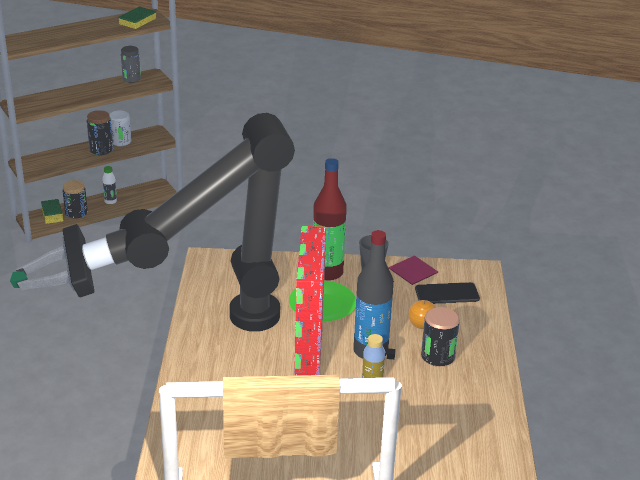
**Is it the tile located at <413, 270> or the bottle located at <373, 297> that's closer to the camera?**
the bottle

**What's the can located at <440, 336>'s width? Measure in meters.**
0.07 m

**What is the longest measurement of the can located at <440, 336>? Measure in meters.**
0.13 m

